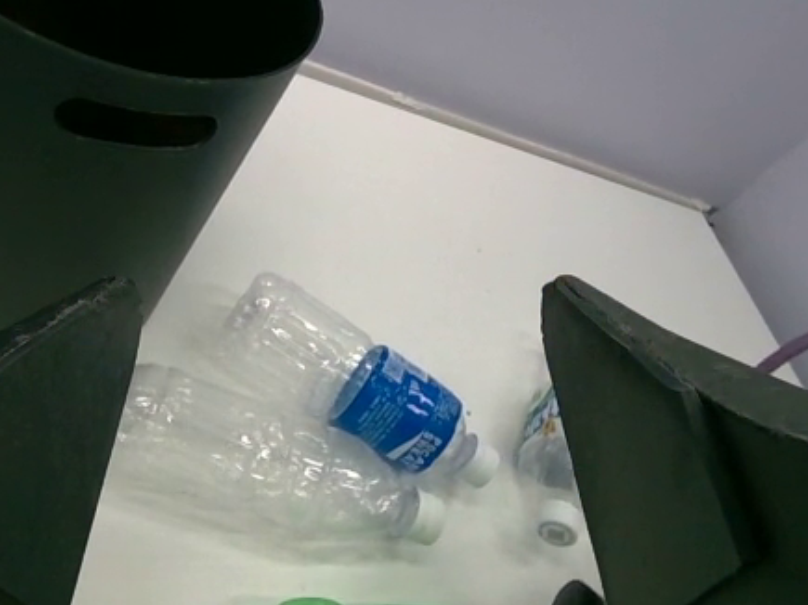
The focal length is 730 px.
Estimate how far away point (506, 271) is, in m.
0.72
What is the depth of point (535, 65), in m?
0.85
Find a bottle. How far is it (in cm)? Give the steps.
Position in the image: (221, 455)
Endpoints: (259, 529), (300, 416)
Apparent size = sqrt((300 - 259)^2 + (529 - 416)^2) = 120 px
Actual size ≈ 7.0 cm
Distance from the camera = focal length * actual size / apparent size = 730 * 7.0 / 120 = 42.6 cm
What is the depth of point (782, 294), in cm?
96.8
